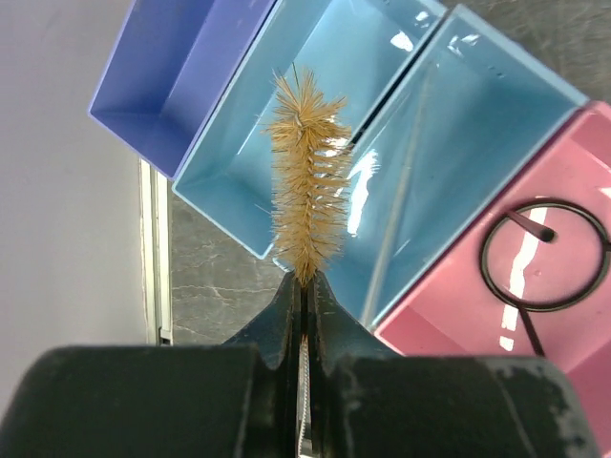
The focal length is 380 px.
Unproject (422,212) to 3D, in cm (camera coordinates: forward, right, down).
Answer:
(27.0, 8.0, -1.3)

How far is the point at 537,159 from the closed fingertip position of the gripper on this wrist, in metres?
0.131

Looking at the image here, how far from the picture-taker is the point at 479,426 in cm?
3.0

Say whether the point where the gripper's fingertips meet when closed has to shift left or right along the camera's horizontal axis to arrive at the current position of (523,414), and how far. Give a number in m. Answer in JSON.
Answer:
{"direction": "right", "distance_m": 0.019}

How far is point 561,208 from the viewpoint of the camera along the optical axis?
0.247 m

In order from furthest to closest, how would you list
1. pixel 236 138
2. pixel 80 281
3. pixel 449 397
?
pixel 80 281, pixel 236 138, pixel 449 397

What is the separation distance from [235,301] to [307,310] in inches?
9.75

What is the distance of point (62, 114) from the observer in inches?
10.72

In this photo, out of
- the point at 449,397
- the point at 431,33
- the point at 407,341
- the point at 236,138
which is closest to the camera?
the point at 449,397

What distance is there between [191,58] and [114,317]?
25.4cm

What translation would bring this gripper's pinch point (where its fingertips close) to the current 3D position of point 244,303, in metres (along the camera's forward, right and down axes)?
(0.185, -0.057, 0.047)

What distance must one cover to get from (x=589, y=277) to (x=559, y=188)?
0.067 meters

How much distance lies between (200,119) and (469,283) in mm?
239

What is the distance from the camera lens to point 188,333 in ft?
1.183

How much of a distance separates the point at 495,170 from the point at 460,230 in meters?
0.043

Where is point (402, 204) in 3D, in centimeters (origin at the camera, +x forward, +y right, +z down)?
(27.3, 6.6, -1.9)

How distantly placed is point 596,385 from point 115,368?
0.314 meters

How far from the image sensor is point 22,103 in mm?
243

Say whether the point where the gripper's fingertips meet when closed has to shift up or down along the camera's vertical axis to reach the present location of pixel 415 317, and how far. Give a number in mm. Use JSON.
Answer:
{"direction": "down", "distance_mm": 47}

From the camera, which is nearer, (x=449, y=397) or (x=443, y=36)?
(x=449, y=397)

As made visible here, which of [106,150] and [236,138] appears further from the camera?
[106,150]

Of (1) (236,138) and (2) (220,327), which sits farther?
(2) (220,327)

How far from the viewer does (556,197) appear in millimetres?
247

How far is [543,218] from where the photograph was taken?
0.826 ft

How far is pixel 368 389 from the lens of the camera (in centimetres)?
3.2

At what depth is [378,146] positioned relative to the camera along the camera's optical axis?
26.6 centimetres

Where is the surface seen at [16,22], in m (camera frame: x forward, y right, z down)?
(0.232, -0.184, -0.130)
